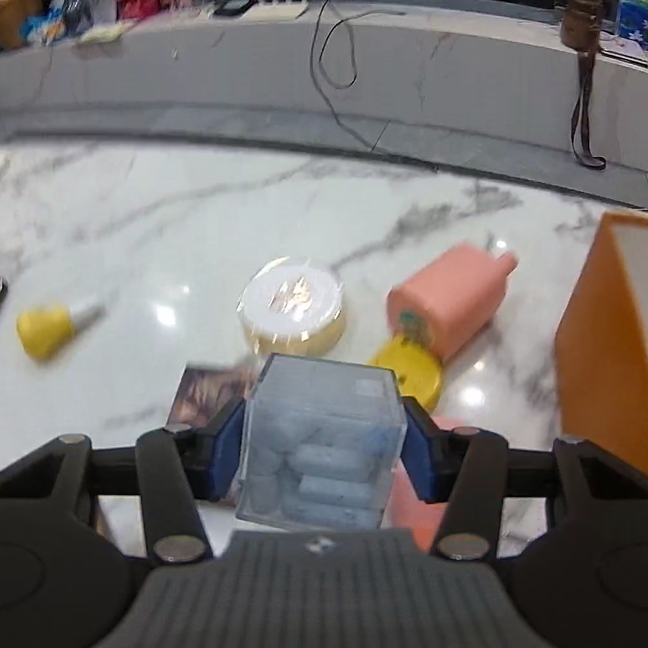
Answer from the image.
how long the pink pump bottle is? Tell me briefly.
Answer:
Best guess, 8.3 centimetres.
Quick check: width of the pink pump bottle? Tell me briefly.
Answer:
Best guess: 5.5 centimetres.
